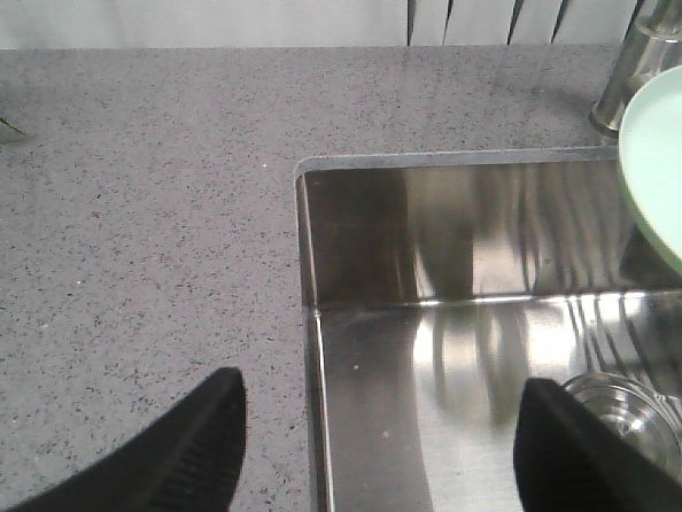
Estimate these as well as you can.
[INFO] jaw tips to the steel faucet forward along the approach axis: 35 centimetres
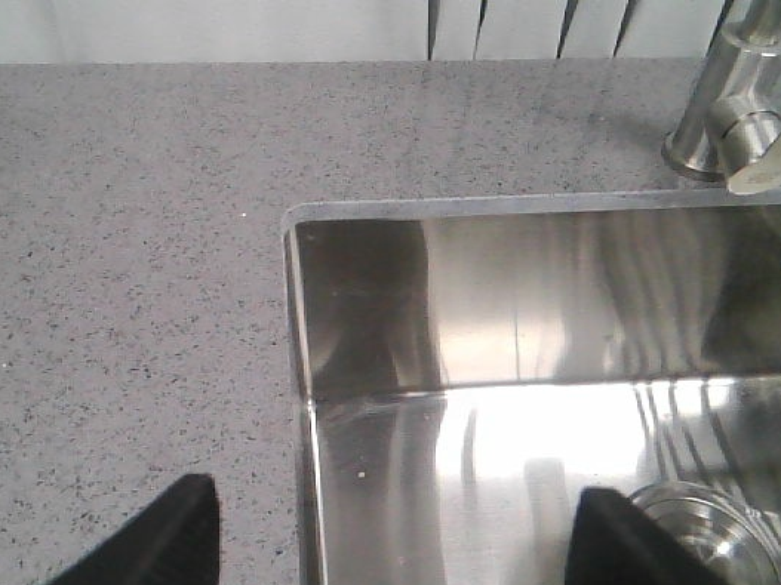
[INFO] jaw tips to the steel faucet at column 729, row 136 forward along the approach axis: 35 centimetres
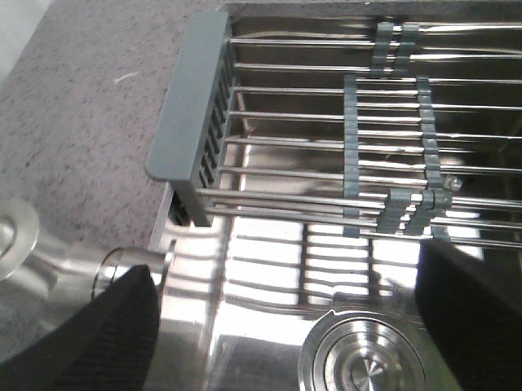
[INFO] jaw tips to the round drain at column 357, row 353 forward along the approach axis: 20 centimetres
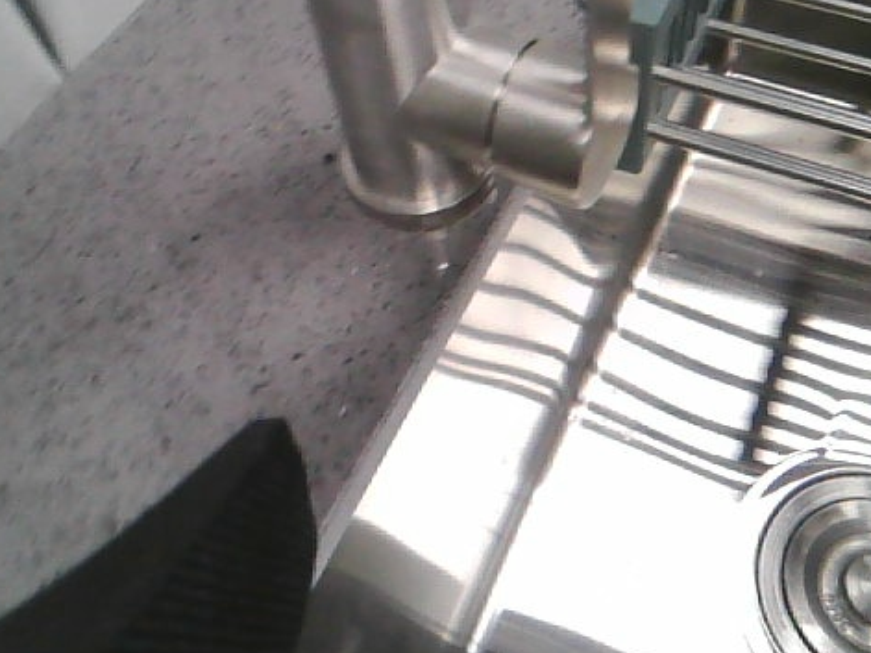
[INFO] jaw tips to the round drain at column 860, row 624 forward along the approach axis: 24 centimetres
